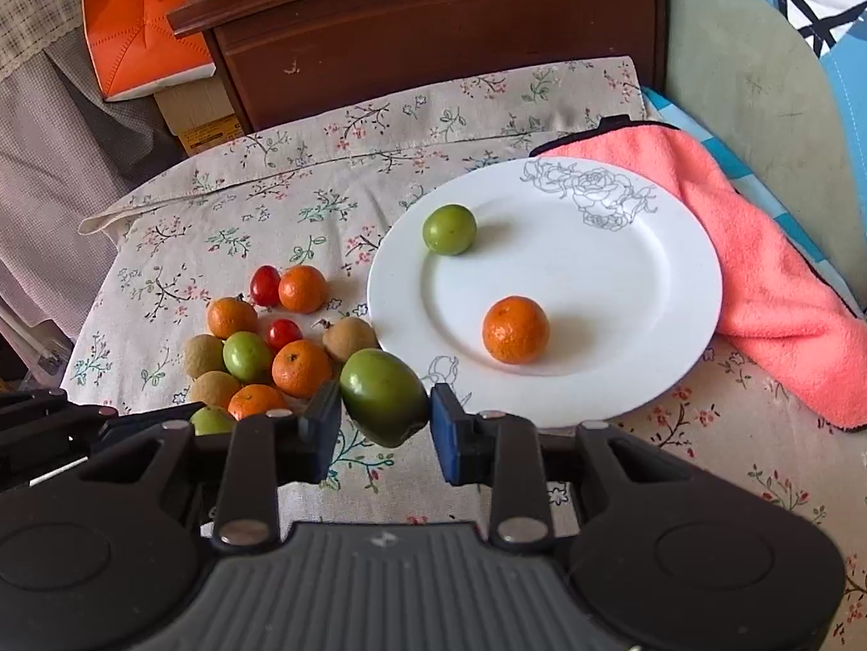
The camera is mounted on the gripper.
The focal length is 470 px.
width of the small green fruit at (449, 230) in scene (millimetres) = 33
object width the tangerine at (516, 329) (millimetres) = 32
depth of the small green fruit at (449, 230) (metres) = 0.27
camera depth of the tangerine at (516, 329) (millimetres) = 206
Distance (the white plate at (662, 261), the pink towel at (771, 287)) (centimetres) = 7
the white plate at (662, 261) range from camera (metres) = 0.24
